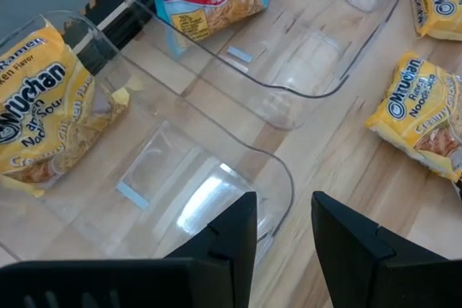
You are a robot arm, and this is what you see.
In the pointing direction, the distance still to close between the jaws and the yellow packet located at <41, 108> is 0.126 metres.
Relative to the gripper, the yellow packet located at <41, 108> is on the left.
